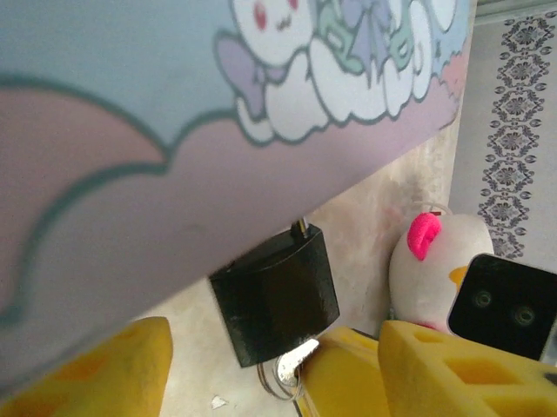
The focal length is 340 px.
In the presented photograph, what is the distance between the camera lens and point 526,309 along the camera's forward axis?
141 mm

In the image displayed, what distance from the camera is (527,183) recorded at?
21.48 inches

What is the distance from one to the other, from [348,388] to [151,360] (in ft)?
0.203

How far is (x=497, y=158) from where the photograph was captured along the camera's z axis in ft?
1.881

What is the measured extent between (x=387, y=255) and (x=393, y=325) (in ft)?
0.797

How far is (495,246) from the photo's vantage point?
56.1cm

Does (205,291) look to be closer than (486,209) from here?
Yes

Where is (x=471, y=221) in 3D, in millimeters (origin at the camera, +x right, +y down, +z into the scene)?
(172, 8, 294)

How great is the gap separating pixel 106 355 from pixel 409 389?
6.5cm

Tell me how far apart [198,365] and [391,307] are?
0.835ft

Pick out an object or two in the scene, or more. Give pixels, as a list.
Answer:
- small black padlock [277, 296]

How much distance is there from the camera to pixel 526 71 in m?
0.565

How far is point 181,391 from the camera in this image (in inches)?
5.16

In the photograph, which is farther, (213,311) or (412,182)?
(412,182)

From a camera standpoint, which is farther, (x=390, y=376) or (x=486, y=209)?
(x=486, y=209)

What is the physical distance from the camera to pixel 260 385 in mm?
174

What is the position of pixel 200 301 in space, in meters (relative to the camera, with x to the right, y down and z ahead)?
(-0.028, 0.035, 0.134)

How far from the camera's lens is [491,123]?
58.4 cm
